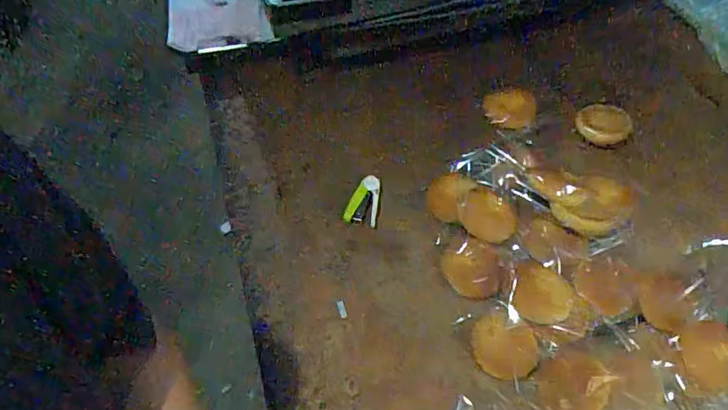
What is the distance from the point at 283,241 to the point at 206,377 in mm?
216

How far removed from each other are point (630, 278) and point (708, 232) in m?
0.186

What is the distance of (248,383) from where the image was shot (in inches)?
25.36

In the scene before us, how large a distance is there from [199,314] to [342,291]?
0.202m

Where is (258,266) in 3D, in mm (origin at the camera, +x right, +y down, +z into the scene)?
(-151, 89, 714)

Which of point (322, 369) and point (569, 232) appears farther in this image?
point (569, 232)

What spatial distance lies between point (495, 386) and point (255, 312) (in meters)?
0.341

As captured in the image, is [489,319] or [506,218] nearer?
[489,319]

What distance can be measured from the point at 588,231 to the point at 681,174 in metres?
0.186

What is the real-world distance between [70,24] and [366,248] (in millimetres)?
476

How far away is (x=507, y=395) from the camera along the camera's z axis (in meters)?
0.660

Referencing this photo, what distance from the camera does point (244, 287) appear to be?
692 millimetres

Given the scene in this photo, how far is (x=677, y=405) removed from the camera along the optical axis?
64.7 centimetres

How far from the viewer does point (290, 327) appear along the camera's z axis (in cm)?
69.3

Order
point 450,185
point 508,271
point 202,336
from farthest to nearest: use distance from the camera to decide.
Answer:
point 450,185 > point 508,271 > point 202,336

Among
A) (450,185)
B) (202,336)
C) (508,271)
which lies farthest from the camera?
(450,185)

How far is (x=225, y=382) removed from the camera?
0.637 meters

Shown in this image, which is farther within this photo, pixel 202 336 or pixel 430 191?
pixel 430 191

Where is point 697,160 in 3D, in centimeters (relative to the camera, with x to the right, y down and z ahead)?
(52.3, -7.0, 77.8)

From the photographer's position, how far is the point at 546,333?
0.681 m

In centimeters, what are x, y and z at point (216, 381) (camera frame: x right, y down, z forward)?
(-19.0, 22.6, 63.6)

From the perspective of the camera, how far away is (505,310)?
27.96 inches

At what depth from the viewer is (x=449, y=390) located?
0.668m
